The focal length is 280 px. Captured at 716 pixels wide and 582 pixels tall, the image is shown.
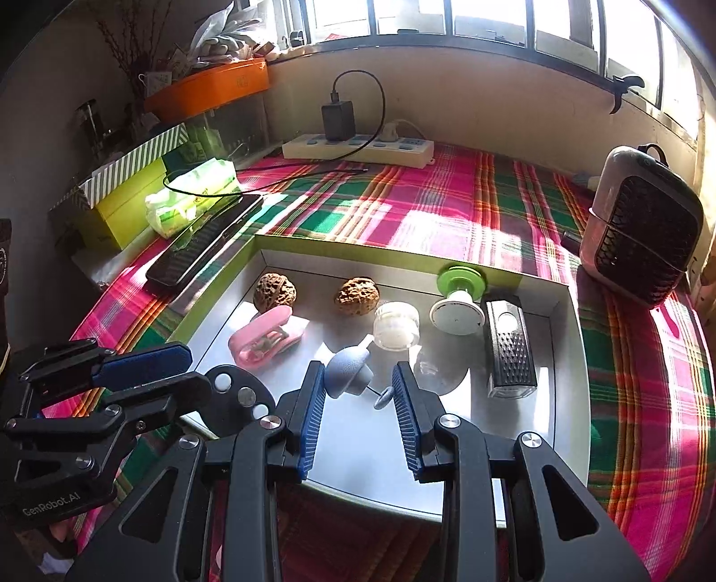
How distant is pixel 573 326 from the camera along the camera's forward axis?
5.12 inches

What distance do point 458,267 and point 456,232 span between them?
0.098m

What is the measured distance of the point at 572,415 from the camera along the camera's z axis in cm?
10.5

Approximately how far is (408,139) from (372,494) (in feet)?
1.480

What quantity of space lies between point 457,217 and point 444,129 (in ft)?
0.901

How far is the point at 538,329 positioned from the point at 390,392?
12.3 centimetres

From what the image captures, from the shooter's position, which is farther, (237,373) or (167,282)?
(167,282)

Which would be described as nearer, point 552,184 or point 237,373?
point 237,373

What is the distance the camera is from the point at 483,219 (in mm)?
260

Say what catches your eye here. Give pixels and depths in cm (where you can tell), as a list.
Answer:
- pink clip (264,342): 15.9 cm
- plaid cloth (447,210): 27.2 cm
- clear round pot (396,331)
- small black grater (510,353): 13.4 cm
- shallow white tray (568,358): 12.7 cm
- black disc (241,394): 13.1 cm

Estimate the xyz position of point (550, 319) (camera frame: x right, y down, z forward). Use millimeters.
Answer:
(142, 14, 165)

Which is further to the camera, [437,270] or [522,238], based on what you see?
[522,238]

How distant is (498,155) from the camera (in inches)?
15.57

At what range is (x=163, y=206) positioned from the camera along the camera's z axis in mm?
279

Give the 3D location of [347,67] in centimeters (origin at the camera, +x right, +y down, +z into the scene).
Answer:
(-1.7, -44.1, 38.4)

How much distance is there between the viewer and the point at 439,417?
7.9 cm

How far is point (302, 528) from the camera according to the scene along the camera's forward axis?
10.3 centimetres

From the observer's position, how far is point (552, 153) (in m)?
0.341
